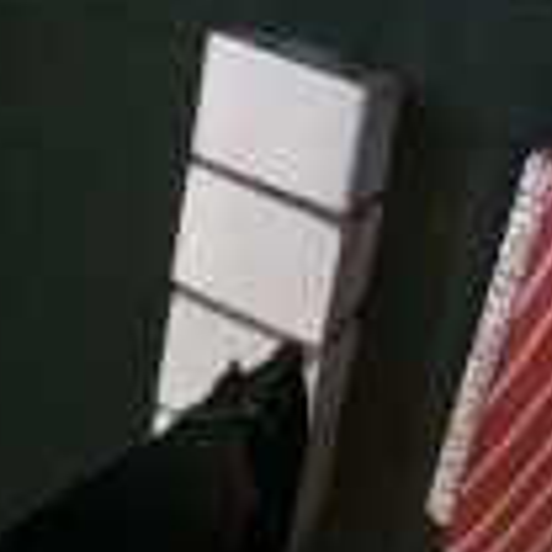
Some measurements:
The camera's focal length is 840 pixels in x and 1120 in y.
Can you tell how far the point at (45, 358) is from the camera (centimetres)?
26.3 centimeters
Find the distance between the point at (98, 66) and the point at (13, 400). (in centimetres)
8.2 centimeters
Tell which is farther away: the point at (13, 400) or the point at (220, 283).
the point at (13, 400)
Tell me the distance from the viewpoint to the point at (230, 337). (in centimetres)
19.6 centimeters
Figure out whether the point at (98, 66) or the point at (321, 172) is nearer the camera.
the point at (321, 172)
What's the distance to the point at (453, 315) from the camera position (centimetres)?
21.2 centimeters
